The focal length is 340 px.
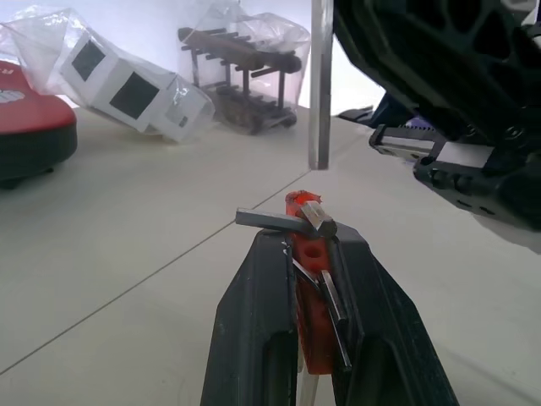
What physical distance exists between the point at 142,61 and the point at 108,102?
74 mm

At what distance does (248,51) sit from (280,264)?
517mm

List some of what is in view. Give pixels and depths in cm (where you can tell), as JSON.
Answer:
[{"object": "loose hex key", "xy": [319, 85]}, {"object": "orange-red hex key holder", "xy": [305, 253], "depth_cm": 8.1}]

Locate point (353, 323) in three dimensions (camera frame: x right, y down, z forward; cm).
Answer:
(1.5, 2.2, 6.0)

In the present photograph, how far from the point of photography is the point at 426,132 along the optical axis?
106 mm

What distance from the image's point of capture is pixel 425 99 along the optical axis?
0.080 metres

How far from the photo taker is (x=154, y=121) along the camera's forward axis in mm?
466

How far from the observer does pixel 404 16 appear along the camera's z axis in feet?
0.213

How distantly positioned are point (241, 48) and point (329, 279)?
0.524 metres

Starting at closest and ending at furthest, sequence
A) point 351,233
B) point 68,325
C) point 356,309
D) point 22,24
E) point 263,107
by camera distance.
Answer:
point 356,309 < point 351,233 < point 68,325 < point 22,24 < point 263,107

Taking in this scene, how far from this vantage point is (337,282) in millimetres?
69

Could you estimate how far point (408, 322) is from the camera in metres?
0.061

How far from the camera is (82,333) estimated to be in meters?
0.212

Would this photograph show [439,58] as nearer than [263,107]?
Yes

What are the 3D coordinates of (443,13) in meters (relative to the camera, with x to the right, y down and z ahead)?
(0.035, -0.038, 0.066)

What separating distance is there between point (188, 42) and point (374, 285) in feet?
2.013

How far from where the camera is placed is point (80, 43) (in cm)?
40.1

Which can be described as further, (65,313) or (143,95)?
(143,95)
